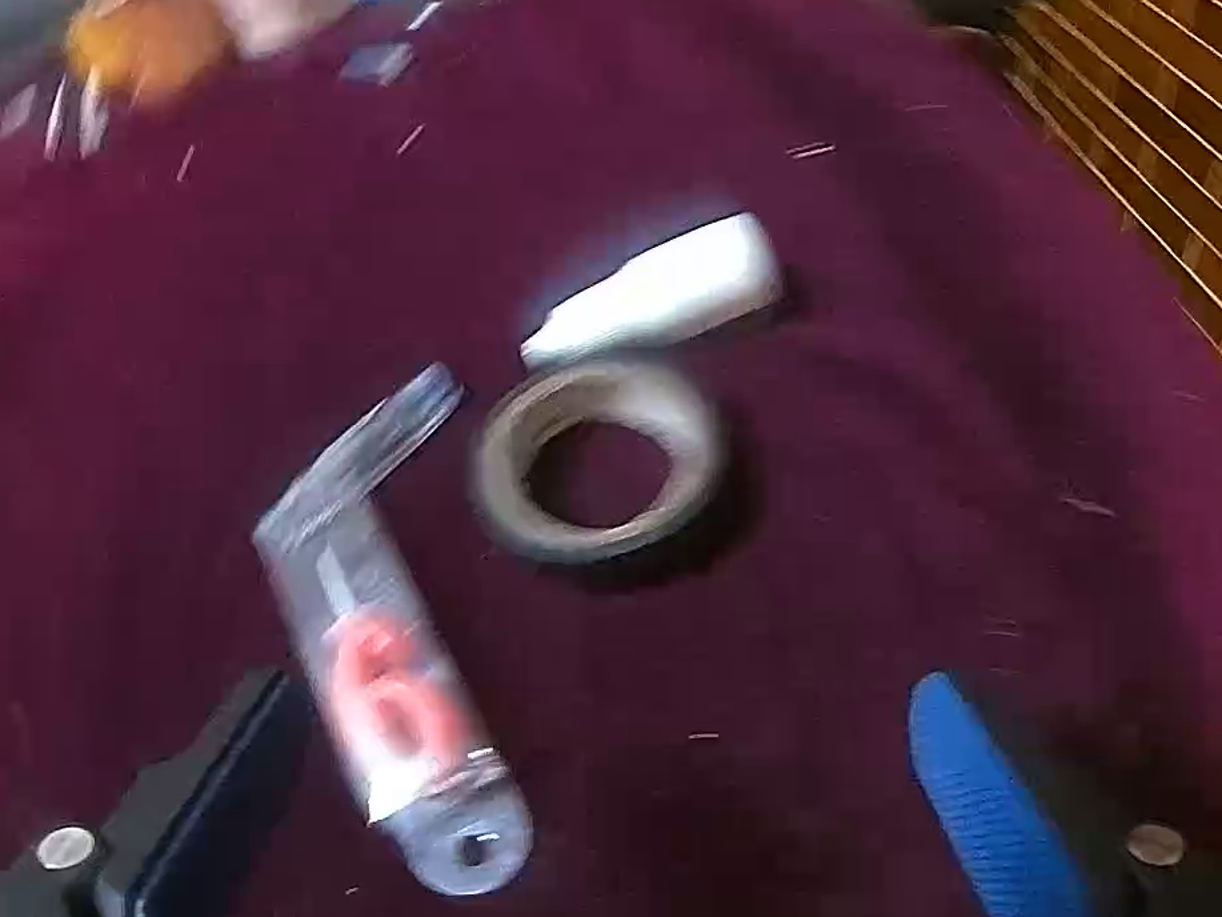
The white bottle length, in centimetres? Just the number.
7.5
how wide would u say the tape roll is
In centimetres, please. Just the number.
6.3
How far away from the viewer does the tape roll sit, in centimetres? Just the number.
21.1
